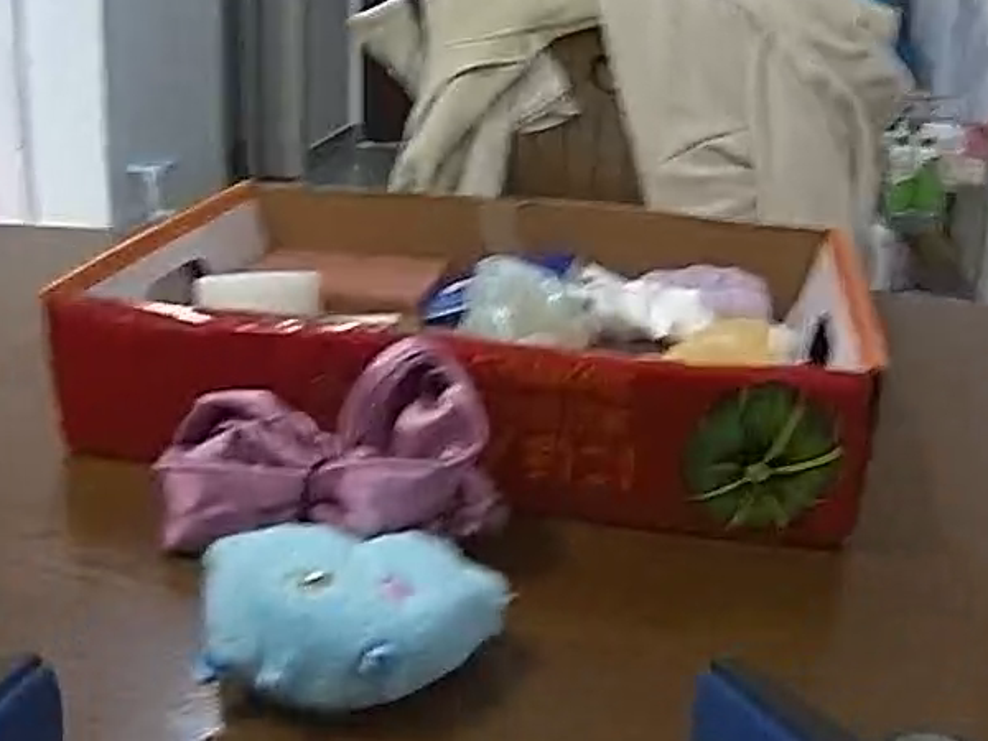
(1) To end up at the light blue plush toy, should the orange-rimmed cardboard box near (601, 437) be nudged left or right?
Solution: Left
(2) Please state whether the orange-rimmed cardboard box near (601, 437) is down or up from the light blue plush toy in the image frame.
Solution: Up
